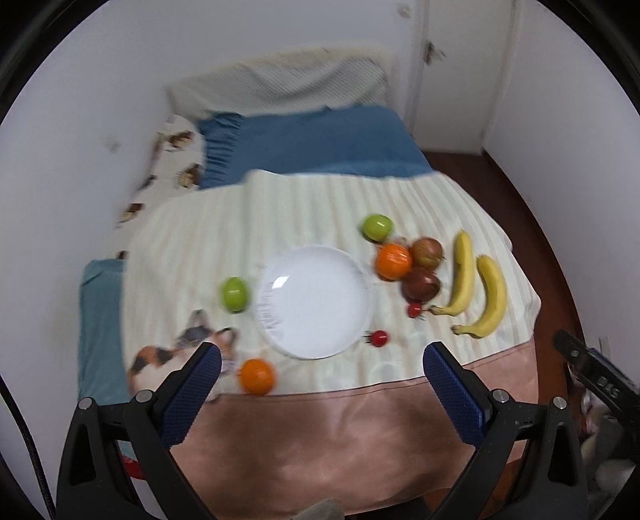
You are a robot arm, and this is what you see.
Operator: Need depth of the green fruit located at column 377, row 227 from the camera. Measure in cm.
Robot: 36.7 cm
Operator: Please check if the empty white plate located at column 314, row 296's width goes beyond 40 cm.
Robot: nope
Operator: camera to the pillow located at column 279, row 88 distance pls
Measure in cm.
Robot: 115.2 cm
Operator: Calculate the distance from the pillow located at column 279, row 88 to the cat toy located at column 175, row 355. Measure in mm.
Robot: 1481 mm
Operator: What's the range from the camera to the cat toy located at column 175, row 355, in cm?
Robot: 29.4 cm
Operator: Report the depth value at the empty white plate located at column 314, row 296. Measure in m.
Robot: 0.366 m
